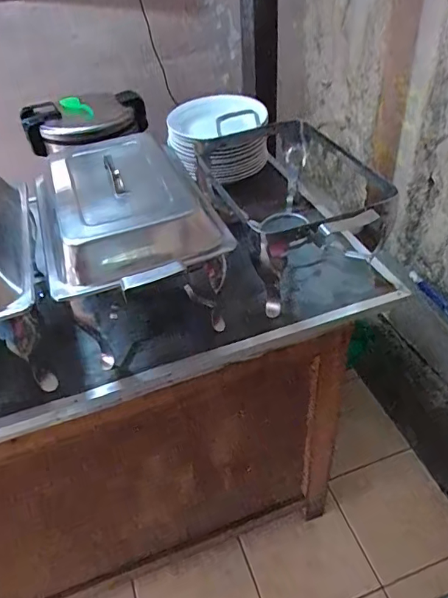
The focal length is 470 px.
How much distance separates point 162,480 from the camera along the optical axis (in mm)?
967

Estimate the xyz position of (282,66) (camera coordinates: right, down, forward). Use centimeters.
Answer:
(28.4, -112.3, 226.9)

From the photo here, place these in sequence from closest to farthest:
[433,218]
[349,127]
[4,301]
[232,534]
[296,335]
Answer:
[4,301], [296,335], [232,534], [433,218], [349,127]

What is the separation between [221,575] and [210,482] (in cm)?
33.2

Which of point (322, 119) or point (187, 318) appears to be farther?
point (322, 119)

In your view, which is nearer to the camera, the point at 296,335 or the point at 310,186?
the point at 296,335

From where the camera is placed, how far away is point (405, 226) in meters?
1.737

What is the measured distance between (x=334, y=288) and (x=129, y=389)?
40.5 centimetres

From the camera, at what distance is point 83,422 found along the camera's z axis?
735 millimetres

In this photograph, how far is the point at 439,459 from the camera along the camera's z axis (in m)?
1.532

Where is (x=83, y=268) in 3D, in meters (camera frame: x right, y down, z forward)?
(-0.185, -0.040, 0.617)

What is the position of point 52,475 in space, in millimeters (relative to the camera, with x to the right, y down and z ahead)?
(-301, 308, 821)

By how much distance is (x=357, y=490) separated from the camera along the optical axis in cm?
138.3

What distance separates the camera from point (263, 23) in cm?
129.8

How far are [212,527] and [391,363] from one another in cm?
93.2

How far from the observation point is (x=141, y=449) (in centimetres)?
88.9

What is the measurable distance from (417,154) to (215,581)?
4.669 ft

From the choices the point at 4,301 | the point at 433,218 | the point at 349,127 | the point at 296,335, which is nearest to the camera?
the point at 4,301

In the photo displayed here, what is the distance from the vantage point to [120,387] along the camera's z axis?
0.715 meters

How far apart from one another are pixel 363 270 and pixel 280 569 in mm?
920

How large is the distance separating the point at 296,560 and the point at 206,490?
476 mm

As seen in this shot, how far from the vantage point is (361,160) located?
80.51 inches

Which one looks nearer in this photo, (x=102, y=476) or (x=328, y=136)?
(x=102, y=476)
